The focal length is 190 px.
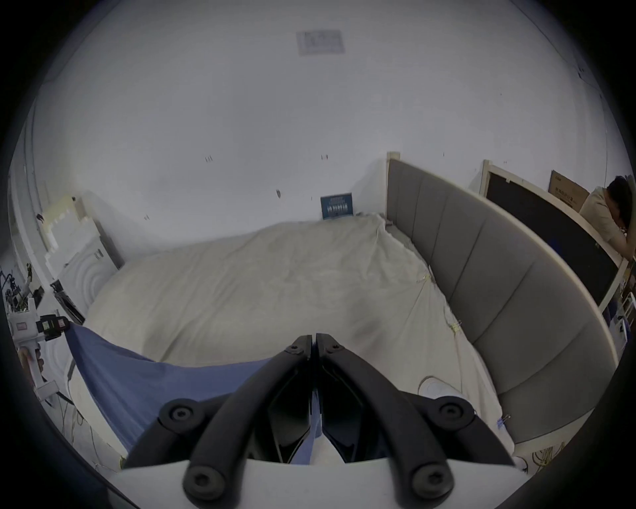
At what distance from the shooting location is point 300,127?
79.1cm

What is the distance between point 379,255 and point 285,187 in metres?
0.62

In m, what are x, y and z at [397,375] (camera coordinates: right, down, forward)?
(0.179, 0.272, 0.346)

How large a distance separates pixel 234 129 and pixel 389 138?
31.88 inches

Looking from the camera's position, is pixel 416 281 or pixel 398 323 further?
pixel 416 281

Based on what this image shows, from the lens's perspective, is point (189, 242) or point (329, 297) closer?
point (329, 297)

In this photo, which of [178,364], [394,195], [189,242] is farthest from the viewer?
[189,242]

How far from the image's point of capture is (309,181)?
3.148 feet

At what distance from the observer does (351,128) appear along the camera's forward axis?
0.81 meters

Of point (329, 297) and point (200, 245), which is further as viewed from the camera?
point (200, 245)

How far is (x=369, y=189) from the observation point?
39.62 inches

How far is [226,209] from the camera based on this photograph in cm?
99.6

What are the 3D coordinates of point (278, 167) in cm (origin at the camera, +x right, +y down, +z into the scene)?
(-20.6, -45.7, 89.9)

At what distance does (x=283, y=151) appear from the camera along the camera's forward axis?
0.85 meters

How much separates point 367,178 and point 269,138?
22.17 inches

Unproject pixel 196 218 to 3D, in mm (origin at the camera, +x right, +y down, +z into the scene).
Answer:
(-752, -228, 998)

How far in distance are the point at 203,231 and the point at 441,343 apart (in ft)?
4.25

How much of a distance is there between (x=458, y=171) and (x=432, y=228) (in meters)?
0.83

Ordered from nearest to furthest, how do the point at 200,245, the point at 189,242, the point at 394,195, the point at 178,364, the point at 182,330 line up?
the point at 178,364, the point at 182,330, the point at 394,195, the point at 200,245, the point at 189,242

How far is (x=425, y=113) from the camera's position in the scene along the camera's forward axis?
746 millimetres

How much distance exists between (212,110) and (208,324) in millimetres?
989

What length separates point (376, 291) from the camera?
1.821 feet

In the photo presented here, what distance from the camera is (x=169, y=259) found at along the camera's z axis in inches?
36.26
